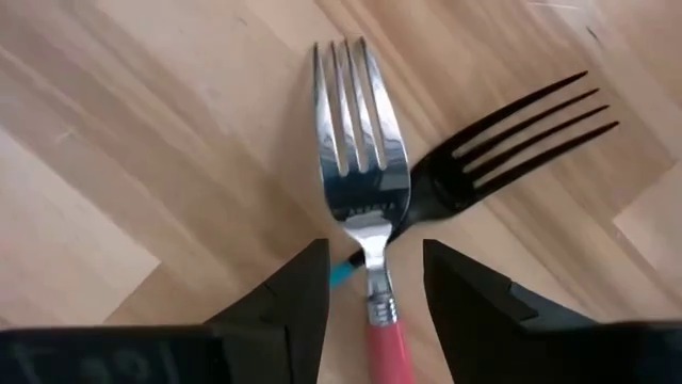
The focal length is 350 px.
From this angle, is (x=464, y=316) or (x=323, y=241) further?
(x=323, y=241)

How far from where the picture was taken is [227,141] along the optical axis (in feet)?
0.397

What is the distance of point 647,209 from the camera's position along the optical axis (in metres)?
0.133

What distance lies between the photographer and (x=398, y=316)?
0.134 m

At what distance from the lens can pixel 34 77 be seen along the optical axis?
0.114 m

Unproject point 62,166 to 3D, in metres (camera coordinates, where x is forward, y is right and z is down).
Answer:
(0.119, -0.099, -0.009)

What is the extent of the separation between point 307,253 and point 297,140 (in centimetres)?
4.7

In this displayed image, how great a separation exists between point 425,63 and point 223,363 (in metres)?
0.113

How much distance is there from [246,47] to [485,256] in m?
0.116

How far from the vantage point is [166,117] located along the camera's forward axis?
118 millimetres

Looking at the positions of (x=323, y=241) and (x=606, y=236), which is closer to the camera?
(x=323, y=241)

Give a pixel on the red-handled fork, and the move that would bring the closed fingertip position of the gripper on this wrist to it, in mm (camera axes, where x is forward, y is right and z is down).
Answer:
(368, 192), offset (0, -4, -18)

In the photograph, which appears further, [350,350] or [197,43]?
[350,350]

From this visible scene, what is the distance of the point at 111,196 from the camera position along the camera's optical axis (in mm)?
122

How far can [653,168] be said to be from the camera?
0.131 meters

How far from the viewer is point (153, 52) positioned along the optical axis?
0.377ft

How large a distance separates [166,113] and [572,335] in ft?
0.414

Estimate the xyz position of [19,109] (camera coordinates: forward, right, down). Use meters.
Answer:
(0.115, -0.110, -0.028)
